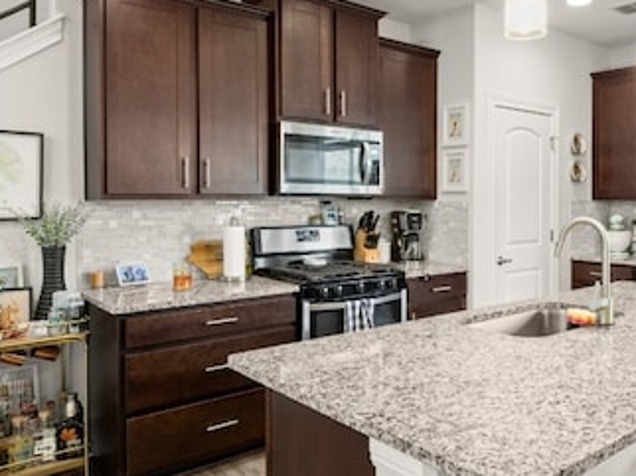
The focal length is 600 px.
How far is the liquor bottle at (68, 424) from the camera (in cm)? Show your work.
Endpoints: (68, 393), (70, 455)
True size ≈ 29.2 cm
Apparent size = sqrt((70 - 68)^2 + (455 - 393)^2) = 62 px
Depth = focal length * true size / apparent size = 600 * 29.2 / 62 = 282.6 cm
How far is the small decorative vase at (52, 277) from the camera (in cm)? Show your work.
Endpoints: (52, 244), (45, 319)
True size ≈ 36.3 cm
Apparent size = sqrt((52 - 45)^2 + (319 - 244)^2) = 75 px
Depth = focal length * true size / apparent size = 600 * 36.3 / 75 = 290.4 cm
